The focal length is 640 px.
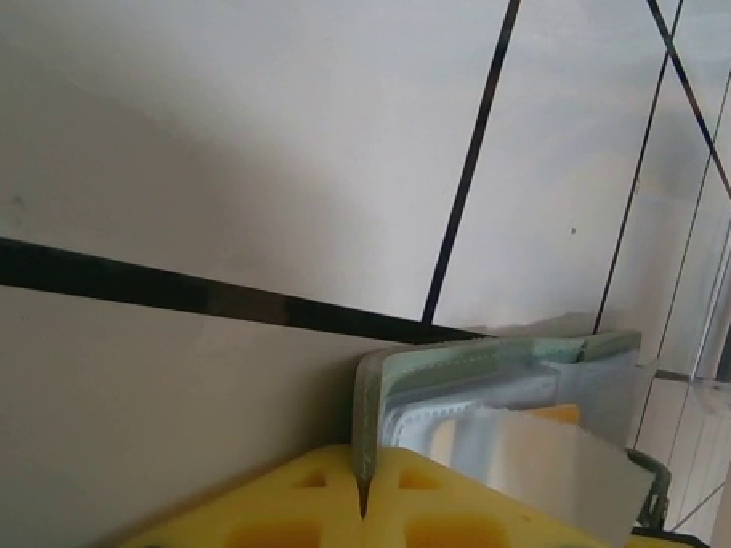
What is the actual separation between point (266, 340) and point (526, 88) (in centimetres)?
7.5

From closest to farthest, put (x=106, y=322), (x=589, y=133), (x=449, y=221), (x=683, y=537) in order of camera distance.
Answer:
(x=106, y=322) → (x=449, y=221) → (x=589, y=133) → (x=683, y=537)

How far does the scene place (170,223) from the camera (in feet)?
0.212

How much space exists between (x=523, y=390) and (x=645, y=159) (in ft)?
0.336

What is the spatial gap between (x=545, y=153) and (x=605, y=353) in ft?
0.235

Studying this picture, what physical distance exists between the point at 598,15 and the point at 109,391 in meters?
0.133

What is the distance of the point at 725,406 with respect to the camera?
37.2cm

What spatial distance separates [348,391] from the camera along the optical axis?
3.79 inches

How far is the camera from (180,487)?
0.074m

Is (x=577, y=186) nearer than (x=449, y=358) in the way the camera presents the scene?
No

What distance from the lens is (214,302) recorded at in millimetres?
72

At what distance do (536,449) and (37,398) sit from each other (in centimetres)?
10.1

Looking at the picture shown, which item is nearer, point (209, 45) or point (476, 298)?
point (209, 45)

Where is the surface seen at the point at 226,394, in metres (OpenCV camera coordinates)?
(-0.017, 0.014, 0.076)

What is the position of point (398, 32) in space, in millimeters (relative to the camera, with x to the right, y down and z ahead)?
(5, -34, 87)

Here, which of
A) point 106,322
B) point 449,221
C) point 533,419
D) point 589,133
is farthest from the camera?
point 589,133

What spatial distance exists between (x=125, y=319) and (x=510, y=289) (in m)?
0.091

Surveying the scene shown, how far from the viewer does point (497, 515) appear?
7.2 cm

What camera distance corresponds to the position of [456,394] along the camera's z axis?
0.369 feet

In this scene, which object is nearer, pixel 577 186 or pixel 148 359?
pixel 148 359

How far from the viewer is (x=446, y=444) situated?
110 millimetres

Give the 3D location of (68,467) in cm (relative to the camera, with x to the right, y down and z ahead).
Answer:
(-2.9, 1.9, 6.2)

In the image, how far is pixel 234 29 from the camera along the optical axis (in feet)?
0.215
